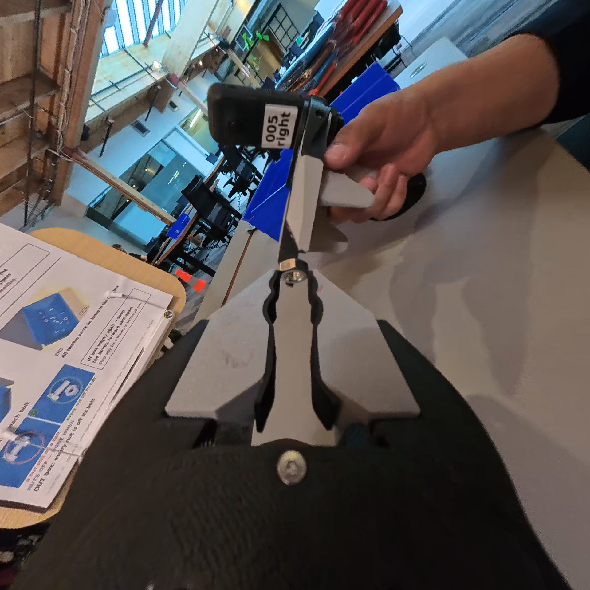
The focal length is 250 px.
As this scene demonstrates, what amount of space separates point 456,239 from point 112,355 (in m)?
0.454

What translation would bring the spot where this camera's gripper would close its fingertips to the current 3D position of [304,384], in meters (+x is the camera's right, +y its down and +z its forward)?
(0.012, 0.117, 0.131)

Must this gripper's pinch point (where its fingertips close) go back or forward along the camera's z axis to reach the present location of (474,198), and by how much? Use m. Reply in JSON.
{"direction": "forward", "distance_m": 0.101}

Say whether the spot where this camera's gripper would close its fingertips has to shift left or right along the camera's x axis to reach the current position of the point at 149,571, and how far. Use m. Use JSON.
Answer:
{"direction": "left", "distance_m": 0.022}

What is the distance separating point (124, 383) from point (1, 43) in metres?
5.303

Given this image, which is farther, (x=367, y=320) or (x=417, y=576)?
(x=367, y=320)

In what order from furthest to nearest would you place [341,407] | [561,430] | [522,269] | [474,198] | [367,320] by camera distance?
[474,198] > [522,269] > [561,430] > [367,320] > [341,407]

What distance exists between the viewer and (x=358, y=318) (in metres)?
0.096

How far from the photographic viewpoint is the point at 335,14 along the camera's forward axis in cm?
132.6

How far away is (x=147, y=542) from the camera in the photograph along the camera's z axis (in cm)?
4.1

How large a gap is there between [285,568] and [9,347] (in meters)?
0.443

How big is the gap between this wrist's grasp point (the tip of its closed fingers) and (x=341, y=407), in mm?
97

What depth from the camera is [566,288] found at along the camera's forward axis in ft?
0.539

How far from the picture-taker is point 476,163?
27.7 cm

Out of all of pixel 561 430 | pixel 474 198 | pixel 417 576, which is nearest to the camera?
pixel 417 576

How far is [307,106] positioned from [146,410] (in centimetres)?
22.8

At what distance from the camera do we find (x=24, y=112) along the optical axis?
12.464 feet

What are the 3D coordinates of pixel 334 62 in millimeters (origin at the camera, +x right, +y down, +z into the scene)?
(228, -1354, 1439)

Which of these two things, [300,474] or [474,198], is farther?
[474,198]

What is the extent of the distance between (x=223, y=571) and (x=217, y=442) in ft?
0.072

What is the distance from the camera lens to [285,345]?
0.347 meters

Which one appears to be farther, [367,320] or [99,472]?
[367,320]

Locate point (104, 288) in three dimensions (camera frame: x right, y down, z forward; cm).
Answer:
(-29.4, -1.1, 38.0)

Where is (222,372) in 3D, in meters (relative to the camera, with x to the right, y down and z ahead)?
(-0.022, 0.023, 0.074)

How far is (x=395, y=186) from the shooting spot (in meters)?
0.223

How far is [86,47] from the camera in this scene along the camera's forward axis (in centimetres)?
351.1

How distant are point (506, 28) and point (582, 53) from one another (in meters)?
2.558
